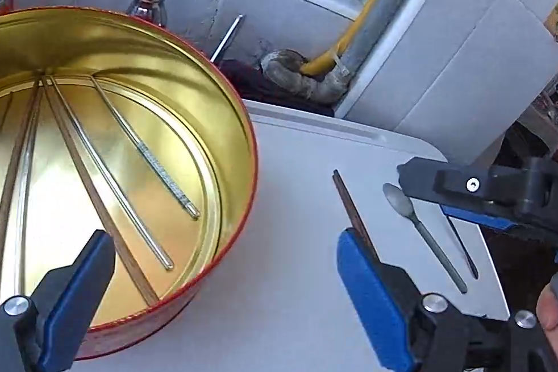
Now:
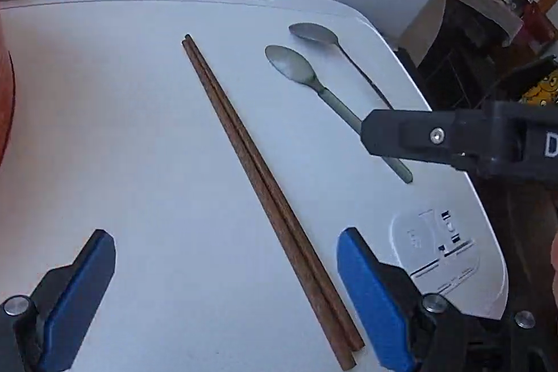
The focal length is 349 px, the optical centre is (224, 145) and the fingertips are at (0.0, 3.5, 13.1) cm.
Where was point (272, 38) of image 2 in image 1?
[387, 177]
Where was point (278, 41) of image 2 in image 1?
[391, 180]
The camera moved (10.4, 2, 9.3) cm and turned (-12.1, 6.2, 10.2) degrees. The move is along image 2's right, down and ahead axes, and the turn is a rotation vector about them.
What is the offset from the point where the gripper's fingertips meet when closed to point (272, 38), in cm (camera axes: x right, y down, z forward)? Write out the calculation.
Same point in image 1: (387, 177)
Lens distortion: too large to triangulate
Depth by eye ≈ 30.0 cm
Right of the camera ≈ 4.3 cm
Down from the camera ≈ -9.6 cm
Offset = (right, down, depth) - fingertips = (4.3, -9.6, 30.0) - (0.0, 3.5, 13.1) = (4.3, -13.1, 16.9) cm
Between the fingers? no
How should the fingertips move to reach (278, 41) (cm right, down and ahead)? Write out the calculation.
Same point in image 1: (391, 180)
Lens distortion: too large to triangulate
Depth by eye ≈ 29.9 cm
Right of the camera ≈ 4.8 cm
Down from the camera ≈ -9.3 cm
Offset = (right, down, depth) - fingertips = (4.8, -9.3, 29.9) - (0.0, 3.5, 13.1) = (4.8, -12.8, 16.8) cm
Between the fingers? no
